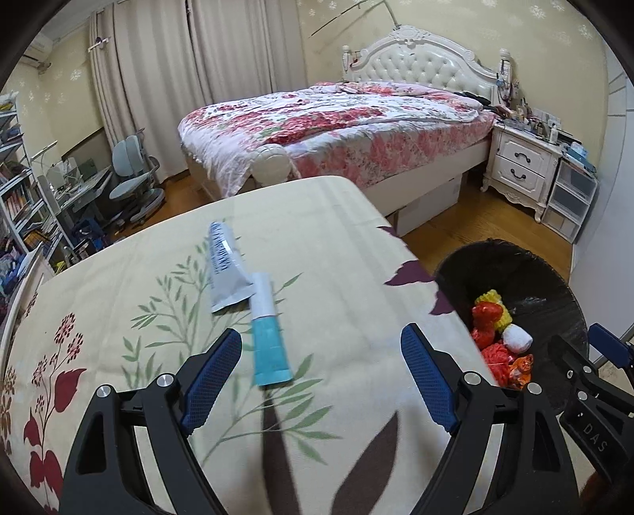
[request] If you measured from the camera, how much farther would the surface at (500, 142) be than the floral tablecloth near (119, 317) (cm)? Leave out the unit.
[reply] 95.5
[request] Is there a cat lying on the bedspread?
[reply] No, there isn't.
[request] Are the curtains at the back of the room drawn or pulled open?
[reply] Drawn shut
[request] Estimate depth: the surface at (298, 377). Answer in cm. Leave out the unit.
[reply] 14.6
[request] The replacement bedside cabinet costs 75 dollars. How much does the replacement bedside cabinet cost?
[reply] The replacement bedside cabinet costs 75 dollars.
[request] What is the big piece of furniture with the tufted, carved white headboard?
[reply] It is a bed.
